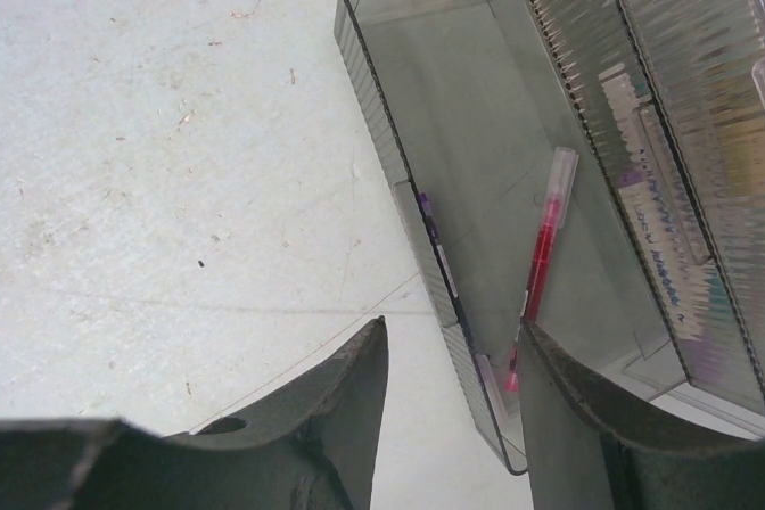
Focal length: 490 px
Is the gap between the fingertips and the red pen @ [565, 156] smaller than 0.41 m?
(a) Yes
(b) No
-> (a) Yes
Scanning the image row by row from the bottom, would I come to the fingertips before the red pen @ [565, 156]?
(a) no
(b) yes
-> (b) yes
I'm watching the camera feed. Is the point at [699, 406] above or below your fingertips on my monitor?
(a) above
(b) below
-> (b) below
